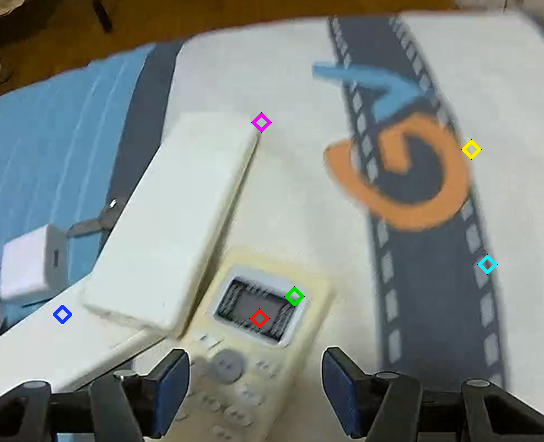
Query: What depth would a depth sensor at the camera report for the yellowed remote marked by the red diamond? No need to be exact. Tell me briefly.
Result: About 17 cm from the camera.
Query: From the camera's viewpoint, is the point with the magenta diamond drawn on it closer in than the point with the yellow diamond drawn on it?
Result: No
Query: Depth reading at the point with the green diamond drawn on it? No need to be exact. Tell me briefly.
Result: It's about 18 cm away.
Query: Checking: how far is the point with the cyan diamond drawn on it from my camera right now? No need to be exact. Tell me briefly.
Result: Roughly 18 cm from the viewpoint.
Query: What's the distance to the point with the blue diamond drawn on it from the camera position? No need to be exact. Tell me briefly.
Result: 19 cm, roughly.
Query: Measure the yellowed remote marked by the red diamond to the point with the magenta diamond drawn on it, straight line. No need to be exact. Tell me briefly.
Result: Straight line: 13 cm.
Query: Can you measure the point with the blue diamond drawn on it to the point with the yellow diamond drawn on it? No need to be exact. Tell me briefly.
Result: That's roughly 24 cm.
